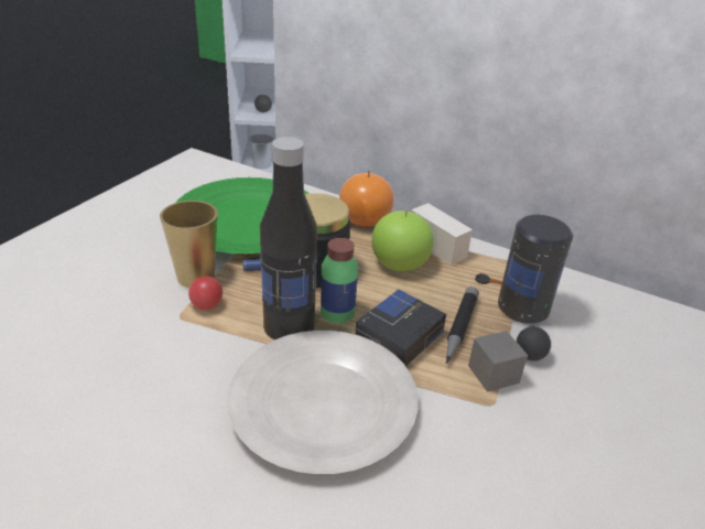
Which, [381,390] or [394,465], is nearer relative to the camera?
[394,465]

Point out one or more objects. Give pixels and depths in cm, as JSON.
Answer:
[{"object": "ball", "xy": [205, 292], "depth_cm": 72.0}, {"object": "block", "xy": [446, 234], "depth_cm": 83.4}, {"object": "plate", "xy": [322, 402], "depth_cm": 62.9}, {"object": "cup", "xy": [191, 241], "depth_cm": 73.0}]

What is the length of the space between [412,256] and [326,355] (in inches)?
7.36

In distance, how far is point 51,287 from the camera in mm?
767

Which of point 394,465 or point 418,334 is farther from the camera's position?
point 418,334

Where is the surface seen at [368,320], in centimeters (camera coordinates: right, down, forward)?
(1.8, 6.3, 70.0)

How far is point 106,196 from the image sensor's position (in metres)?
0.952

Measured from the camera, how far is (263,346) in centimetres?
67.6

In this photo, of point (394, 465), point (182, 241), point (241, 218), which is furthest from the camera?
point (241, 218)

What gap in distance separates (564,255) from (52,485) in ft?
1.852

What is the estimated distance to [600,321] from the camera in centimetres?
76.8

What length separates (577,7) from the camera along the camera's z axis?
3.094ft

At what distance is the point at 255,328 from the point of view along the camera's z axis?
722 mm

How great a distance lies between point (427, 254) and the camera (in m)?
0.803

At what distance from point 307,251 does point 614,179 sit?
0.650m

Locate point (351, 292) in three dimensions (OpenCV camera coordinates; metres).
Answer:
(0.000, 0.033, 0.719)

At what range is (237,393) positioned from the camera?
0.621 metres

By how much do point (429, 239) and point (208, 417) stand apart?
1.161 ft
